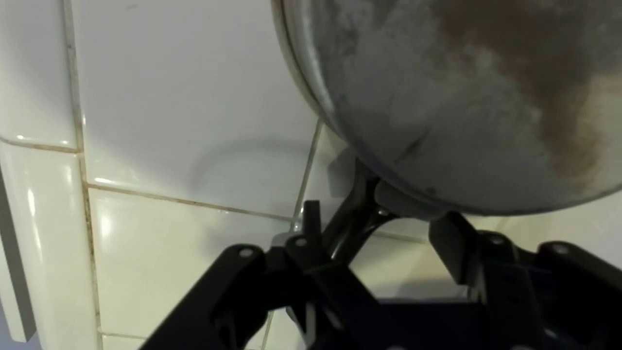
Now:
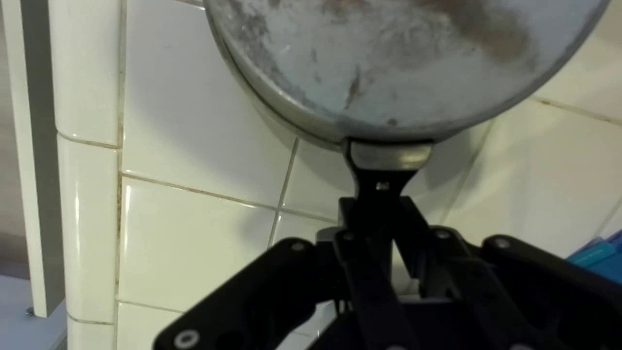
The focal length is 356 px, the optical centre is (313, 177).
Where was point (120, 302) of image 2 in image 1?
[104, 335]
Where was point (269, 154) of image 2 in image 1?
[281, 153]
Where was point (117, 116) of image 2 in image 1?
[72, 108]
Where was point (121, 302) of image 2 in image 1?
[105, 335]
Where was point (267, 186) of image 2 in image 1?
[278, 193]
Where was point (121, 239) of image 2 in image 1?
[96, 263]
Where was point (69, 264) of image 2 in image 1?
[35, 293]
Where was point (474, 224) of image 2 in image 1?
[538, 229]
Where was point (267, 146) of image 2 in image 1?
[277, 142]
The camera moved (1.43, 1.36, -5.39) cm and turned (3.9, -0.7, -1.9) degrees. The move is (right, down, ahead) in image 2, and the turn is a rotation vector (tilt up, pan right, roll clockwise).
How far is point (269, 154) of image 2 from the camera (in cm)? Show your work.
Same point in image 1: (281, 153)
Lens distortion: small
With the camera's turn undone = (281, 153) rotated by (-3.9, 0.7, 1.9) degrees = (286, 176)
Parallax in y = 176 - 154 = 22 px
Pixels from centre = 176 - 177 = -1 px
Depth = (focal length * move down - pixels from centre * move ahead) / parallax = (356 * 1.36 - (-1) * (-5.39)) / 22 = (484.16 - 5.39) / 22 = 478.77 / 22 = 21.8 cm
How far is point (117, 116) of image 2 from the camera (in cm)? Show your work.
Same point in image 1: (72, 108)
Lens distortion: small
With the camera's turn undone = (72, 108) rotated by (-3.9, 0.7, 1.9) degrees = (83, 126)
Parallax in x = 83 - 117 = -34 px
Pixels from centre = 83 - 313 = -230 px
Depth = (focal length * move right - pixels from centre * move ahead) / parallax = (356 * 1.43 - (-230) * (-5.39)) / (-34) = (509.08 - 1239.7) / (-34) = -730.62 / (-34) = 21.5 cm
